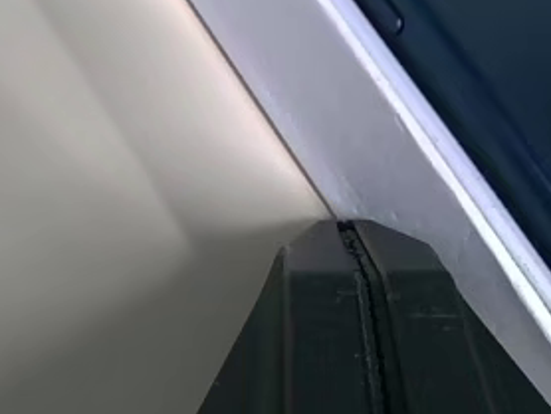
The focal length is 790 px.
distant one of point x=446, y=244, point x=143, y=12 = Point x=143, y=12.
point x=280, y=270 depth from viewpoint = 3.1 inches.
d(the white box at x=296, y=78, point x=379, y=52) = 0.5 inches.
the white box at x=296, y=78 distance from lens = 3.8 inches.
